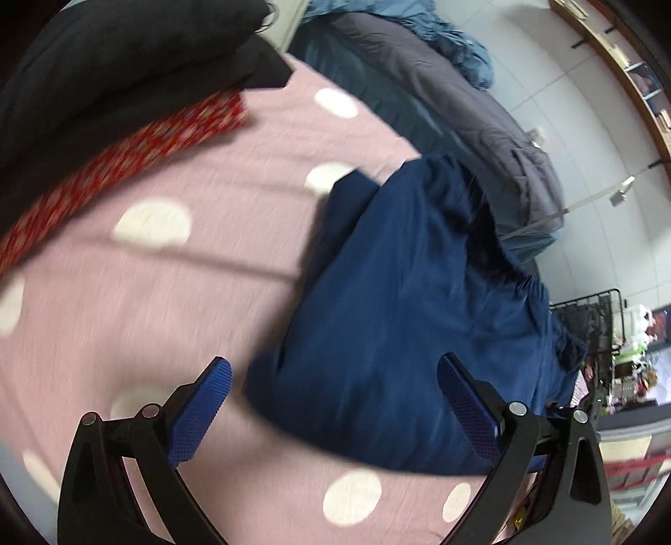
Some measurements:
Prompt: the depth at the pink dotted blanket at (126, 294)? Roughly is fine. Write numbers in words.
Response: Sixteen centimetres

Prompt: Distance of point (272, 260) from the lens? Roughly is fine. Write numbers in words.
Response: Twenty-two centimetres

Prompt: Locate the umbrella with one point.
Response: Not in this picture

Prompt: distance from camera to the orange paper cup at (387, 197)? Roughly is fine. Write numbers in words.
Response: Can't see any orange paper cup

